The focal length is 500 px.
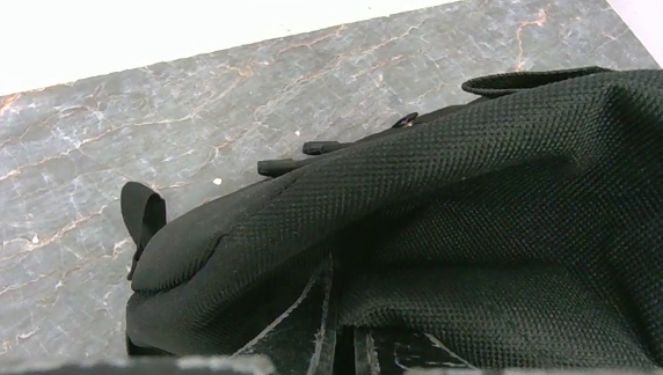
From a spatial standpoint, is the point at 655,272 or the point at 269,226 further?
the point at 269,226

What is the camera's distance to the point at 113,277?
42.3 cm

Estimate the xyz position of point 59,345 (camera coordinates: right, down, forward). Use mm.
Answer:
(-211, 123, 391)

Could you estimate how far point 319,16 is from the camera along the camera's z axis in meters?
0.59

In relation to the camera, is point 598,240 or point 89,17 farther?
point 89,17

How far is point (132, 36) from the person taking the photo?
1.677 ft

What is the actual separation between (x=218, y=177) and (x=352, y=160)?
1.309 feet

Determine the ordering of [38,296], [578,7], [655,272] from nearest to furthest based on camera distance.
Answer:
[655,272] → [38,296] → [578,7]

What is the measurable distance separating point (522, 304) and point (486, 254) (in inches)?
0.52

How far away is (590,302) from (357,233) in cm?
5.0

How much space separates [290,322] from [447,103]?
20.59 inches

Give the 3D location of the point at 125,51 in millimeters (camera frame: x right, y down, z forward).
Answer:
(-204, -135, 513)

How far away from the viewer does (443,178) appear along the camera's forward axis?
95 millimetres

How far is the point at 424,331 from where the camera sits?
0.09m

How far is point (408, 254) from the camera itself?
0.359 feet

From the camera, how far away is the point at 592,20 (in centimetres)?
71.0

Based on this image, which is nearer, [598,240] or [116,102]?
[598,240]

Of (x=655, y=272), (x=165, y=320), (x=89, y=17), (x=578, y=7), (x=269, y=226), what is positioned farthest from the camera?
(x=578, y=7)

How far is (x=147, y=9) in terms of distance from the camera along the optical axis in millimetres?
500

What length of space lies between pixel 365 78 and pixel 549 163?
0.50 m

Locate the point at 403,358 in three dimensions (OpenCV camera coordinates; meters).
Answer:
(0.011, 0.027, 0.076)

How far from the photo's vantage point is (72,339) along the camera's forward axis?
0.40 m
